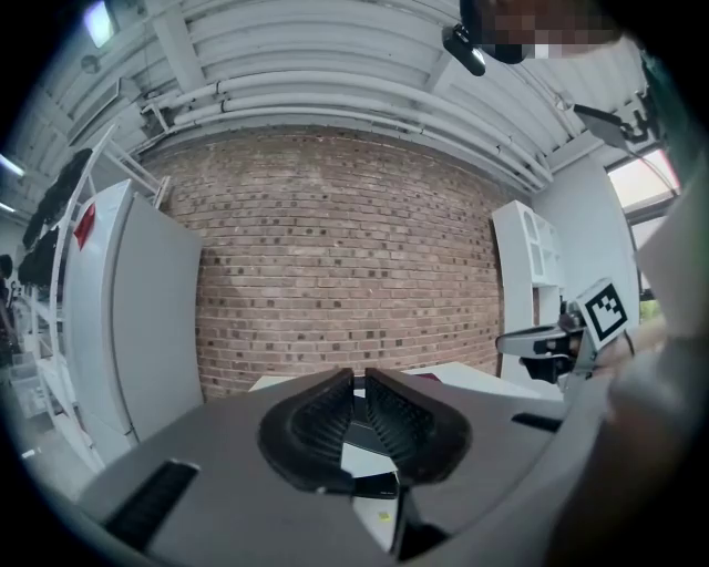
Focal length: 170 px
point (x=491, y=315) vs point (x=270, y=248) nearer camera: point (x=270, y=248)
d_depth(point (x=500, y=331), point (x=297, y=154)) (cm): 16.0
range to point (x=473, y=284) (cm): 109.9
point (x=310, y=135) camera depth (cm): 99.3
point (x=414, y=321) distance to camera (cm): 97.9
